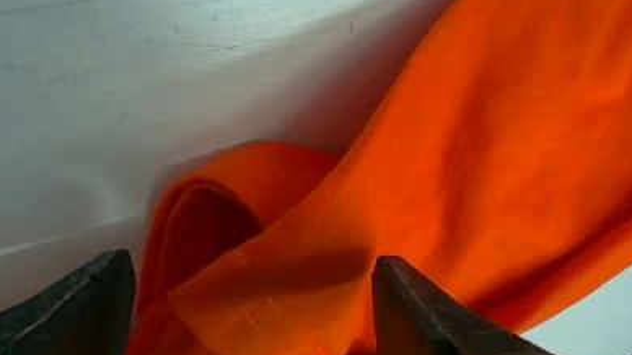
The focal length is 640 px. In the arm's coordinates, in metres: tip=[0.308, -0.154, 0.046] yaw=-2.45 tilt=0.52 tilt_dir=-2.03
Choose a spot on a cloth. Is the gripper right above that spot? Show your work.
Cloth: pixel (605, 92)
Spot straight below the gripper: (249, 268)
Offset right in the image ~ 0.116 m
Offset up in the image ~ 0.014 m
Image right, in the arm's axes = (cos(yaw), sin(yaw)) = (cos(-2.45), sin(-2.45)) = (-0.770, -0.638)
Image up, in the arm's axes = (-sin(yaw), cos(yaw)) = (0.638, -0.770)
Move = offset right * image right + offset up * image up = 0.116 * (-0.770, -0.638) + 0.014 * (0.638, -0.770) = (-0.080, -0.085) m
New position = tip + move = (0.308, -0.154) + (-0.080, -0.085) = (0.228, -0.239) m
Distance to move = sqrt((-0.080)**2 + (-0.085)**2) = 0.117 m
Lined up (within 0.02 m)? 0.117 >= 0.02, so no
